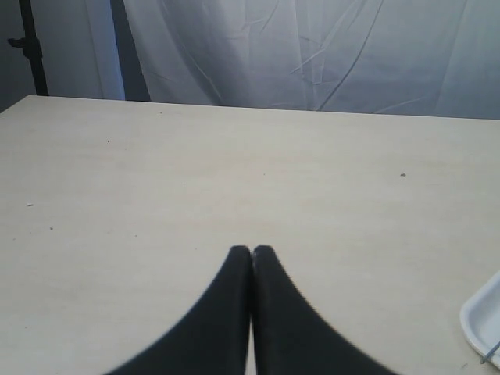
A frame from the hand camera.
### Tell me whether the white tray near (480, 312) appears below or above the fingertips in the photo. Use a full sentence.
In the photo, the white tray near (480, 312) is below the fingertips.

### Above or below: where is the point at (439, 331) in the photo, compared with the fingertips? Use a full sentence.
The point at (439, 331) appears below the fingertips in the photo.

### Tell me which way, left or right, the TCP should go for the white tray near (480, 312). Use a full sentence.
Relative to my fingers, the white tray near (480, 312) is on my right.

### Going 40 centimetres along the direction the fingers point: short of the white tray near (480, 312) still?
No.

